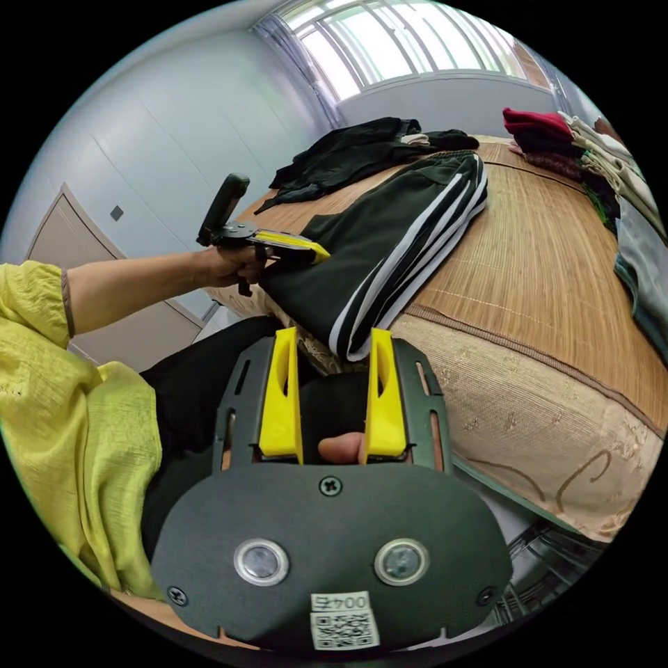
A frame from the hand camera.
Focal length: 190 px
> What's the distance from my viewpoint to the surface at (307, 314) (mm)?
around 228 mm
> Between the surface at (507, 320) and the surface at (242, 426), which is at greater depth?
the surface at (507, 320)
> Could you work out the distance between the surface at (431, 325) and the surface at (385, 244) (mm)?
around 132 mm
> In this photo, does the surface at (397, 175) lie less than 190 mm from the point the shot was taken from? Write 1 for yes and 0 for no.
0
